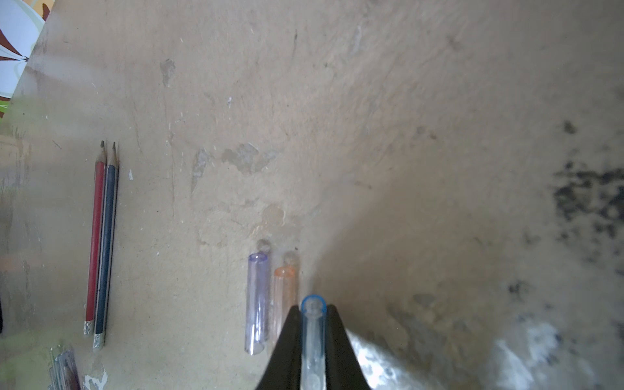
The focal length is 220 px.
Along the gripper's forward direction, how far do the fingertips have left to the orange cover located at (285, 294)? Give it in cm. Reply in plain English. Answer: The approach-axis offset between the TCP and the orange cover located at (285, 294) is 1.4 cm.
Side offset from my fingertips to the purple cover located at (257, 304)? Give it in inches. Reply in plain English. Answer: The lateral offset of the purple cover located at (257, 304) from the gripper fingertips is 1.2 in left.
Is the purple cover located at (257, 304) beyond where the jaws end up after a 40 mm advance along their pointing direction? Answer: no
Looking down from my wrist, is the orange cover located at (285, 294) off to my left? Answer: yes
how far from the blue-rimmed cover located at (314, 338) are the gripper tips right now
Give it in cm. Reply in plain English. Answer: Measured at the fingertips, my distance to the blue-rimmed cover located at (314, 338) is 1.1 cm.
